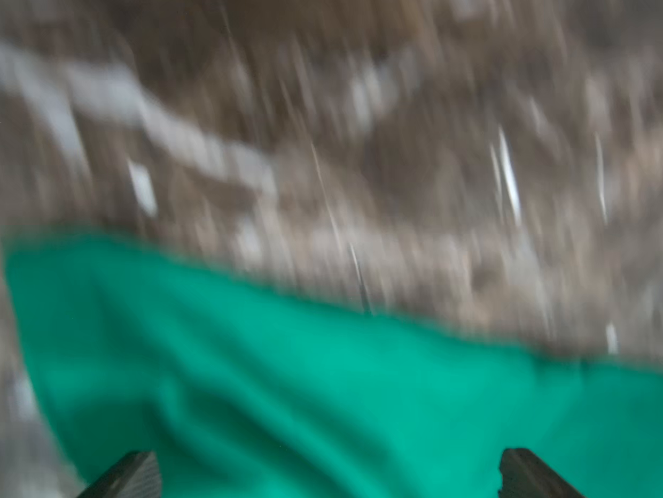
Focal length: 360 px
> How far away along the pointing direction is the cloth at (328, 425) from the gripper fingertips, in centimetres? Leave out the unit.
3.8
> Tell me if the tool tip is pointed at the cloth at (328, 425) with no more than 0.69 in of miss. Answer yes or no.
no
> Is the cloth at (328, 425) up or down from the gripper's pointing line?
down
